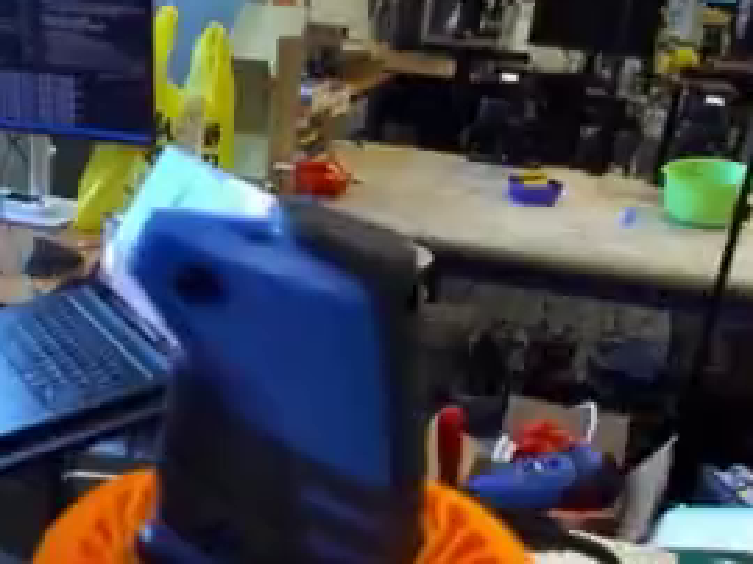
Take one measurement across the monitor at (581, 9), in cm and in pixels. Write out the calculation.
Real span ≈ 53.8 cm
Endpoints: (536, 4), (661, 19)
Apparent span = √((661 - 536)² + (19 - 4)²) = 126 px
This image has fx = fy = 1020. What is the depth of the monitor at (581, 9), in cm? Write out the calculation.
Distance from the camera = focal length · real span / apparent span = 1020 · 53.8 / 126 = 435.5 cm
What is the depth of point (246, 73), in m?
2.27
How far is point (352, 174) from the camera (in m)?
2.58
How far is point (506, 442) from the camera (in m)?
1.15
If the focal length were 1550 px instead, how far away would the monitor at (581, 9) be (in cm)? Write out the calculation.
Distance from the camera = focal length · real span / apparent span = 1550 · 53.8 / 126 = 661.8 cm
